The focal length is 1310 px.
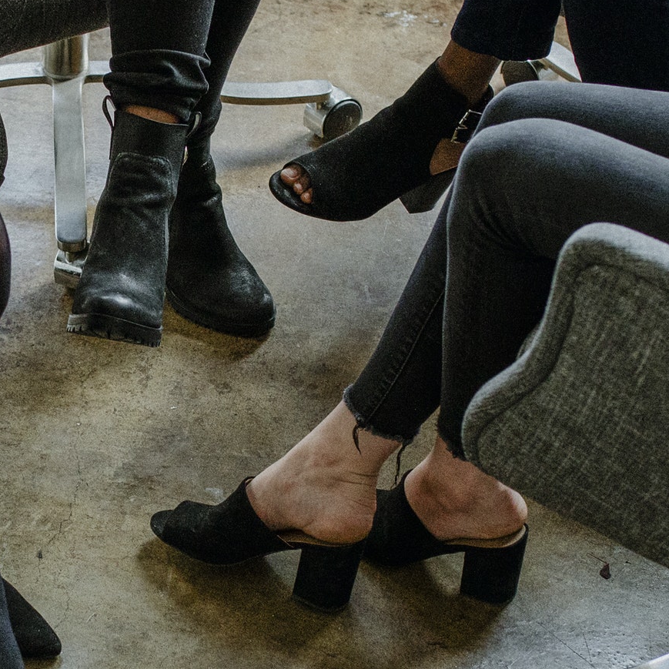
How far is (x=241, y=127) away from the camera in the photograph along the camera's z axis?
2.40m

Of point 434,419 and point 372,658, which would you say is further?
point 434,419

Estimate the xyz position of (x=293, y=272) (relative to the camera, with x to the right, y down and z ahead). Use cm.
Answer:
(-7, -10, 206)

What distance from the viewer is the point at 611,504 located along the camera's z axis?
1.02 meters

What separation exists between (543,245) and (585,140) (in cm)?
9

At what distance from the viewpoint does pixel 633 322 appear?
94 cm

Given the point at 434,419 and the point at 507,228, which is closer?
the point at 507,228

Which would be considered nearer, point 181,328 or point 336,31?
point 181,328

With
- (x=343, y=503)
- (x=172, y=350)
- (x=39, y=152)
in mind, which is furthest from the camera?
(x=39, y=152)

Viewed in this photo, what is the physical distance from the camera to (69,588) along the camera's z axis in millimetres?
1475

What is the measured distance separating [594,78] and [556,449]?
0.85 metres

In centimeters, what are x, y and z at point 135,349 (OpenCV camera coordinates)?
(-29, 2, 186)

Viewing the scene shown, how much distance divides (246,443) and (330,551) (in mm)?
302

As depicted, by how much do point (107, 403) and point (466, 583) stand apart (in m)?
0.55

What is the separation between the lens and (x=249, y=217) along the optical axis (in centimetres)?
216

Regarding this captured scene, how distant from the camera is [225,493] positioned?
1.64 meters

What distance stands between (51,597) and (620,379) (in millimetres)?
772

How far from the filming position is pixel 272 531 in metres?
1.47

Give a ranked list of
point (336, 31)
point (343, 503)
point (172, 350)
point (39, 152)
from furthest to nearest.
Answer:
point (336, 31)
point (39, 152)
point (172, 350)
point (343, 503)

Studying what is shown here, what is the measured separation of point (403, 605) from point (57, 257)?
796 mm

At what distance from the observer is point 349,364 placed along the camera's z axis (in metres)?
1.88

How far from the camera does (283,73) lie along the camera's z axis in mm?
2557

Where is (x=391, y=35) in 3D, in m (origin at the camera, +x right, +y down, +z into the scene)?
(0.12, -0.62, 2.74)
